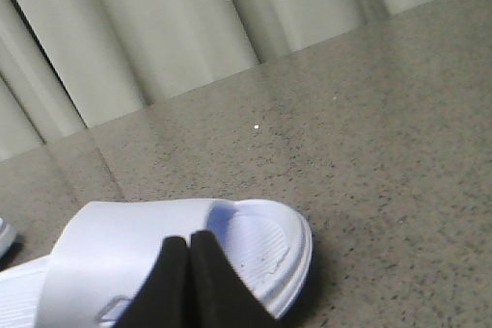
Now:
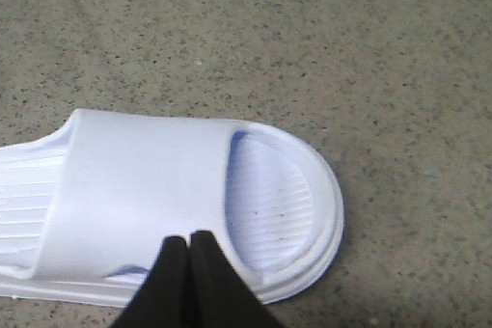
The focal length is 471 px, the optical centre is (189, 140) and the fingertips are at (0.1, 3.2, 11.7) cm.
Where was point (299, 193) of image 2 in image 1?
[276, 238]
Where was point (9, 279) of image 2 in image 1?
out of view
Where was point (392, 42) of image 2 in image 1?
[362, 147]
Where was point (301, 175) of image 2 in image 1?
[277, 225]
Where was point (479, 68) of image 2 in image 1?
[437, 147]
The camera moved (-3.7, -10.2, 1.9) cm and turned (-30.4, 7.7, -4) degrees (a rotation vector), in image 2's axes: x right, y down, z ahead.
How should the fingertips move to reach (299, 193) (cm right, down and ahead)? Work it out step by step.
Same point in image 1: (276, 238)
Lens distortion: small
With the camera's turn undone = (276, 238) rotated by (30.4, -7.7, 4) degrees = (214, -15)
Disparity in y = -15 − 193 = -208 px
Pixels from centre = -15 − 140 = -155 px
Depth = (focal length × move down − pixels from centre × move ahead) / disparity = (471 × (-10.2) − (-155) × 1.9) / (-208) = (-4804.2 − (-294.5)) / (-208) = -4509.7 / (-208) = 21.7 cm
Right of the camera = (x − centre x) × depth / focal length = (299 − 189) × 21.7 / 471 = 5.1 cm
Down from the camera = (y − centre y) × depth / focal length = (193 − 140) × 21.7 / 471 = 2.4 cm
From the fingertips = (right, down, depth) − fingertips = (5.1, 2.4, 21.7) − (0.1, 3.2, 11.7) = (5.0, -0.8, 10.0) cm
Would the fingertips close on that exact spot? no
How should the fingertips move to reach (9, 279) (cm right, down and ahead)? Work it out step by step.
Same point in image 1: out of view, so can't triangulate
Depth ≈ 23.2 cm
Right of the camera = (x − centre x) × depth / focal length = (9 − 189) × 23.2 / 471 = -8.9 cm
Down from the camera = (y − centre y) × depth / focal length = (279 − 140) × 23.2 / 471 = 6.8 cm
From the fingertips = (right, down, depth) − fingertips = (-8.9, 6.8, 23.2) − (0.1, 3.2, 11.7) = (-9.0, 3.6, 11.5) cm
Would the fingertips close on that exact spot? no
